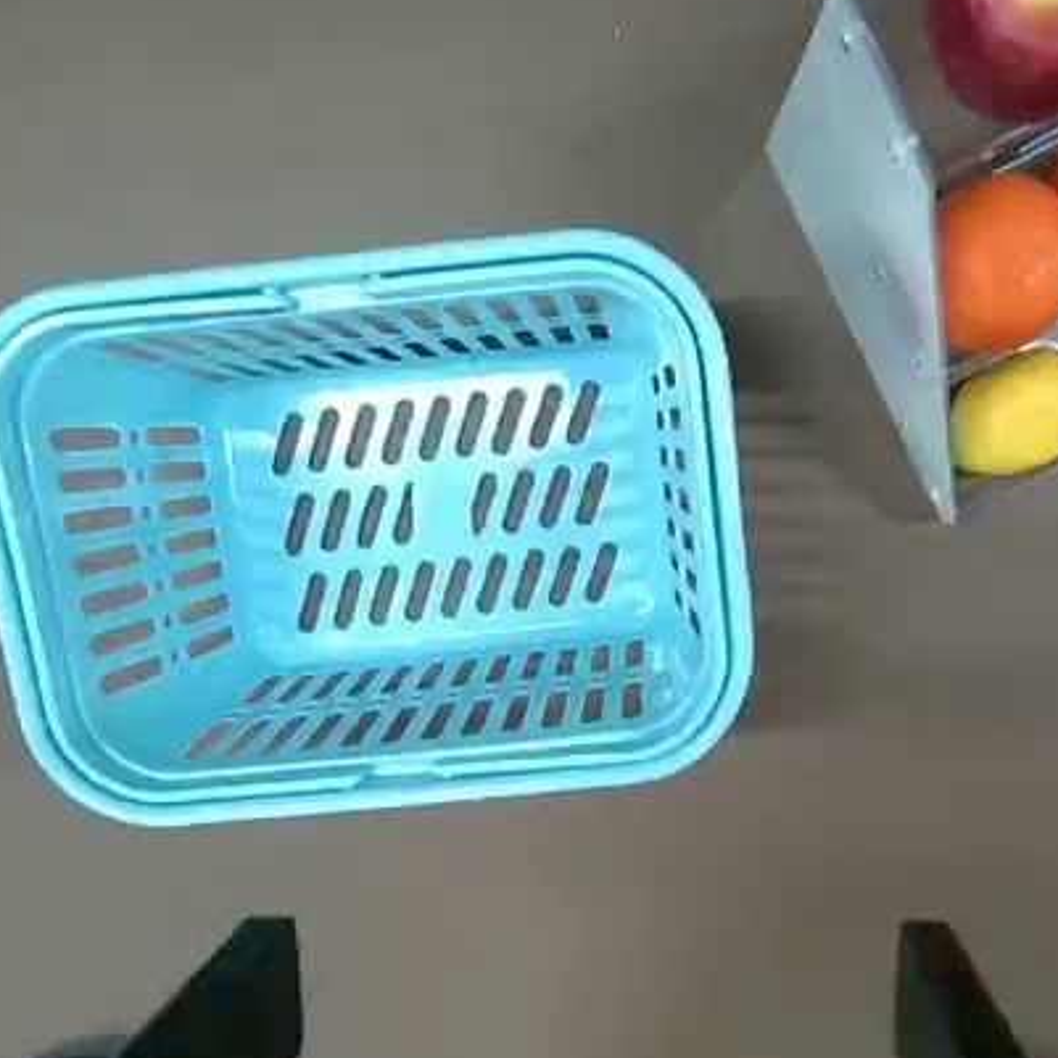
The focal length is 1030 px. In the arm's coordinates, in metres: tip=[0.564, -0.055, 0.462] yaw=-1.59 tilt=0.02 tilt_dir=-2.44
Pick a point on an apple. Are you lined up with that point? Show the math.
Apple: at (1032, 35)
Spot straight below the gripper: (646, 580)
Error right in the image ≈ 0.127 m
Error up in the image ≈ 0.204 m
Image right, in the arm's axes = (cos(yaw), sin(yaw)) = (cos(-1.59), sin(-1.59)) = (-0.019, -1.000)
Image up, in the arm's axes = (-sin(yaw), cos(yaw)) = (1.000, -0.019)
Move = error right * image right + error up * image up = 0.127 * (-0.019, -1.000) + 0.204 * (1.000, -0.019) = (0.202, -0.131) m
New position = tip + move = (0.564, -0.055) + (0.202, -0.131) = (0.766, -0.186) m
Distance to move = sqrt(0.202^2 + (-0.131)^2) = 0.241 m
Lined up (within 0.02 m)? 0.241 >= 0.02, so no
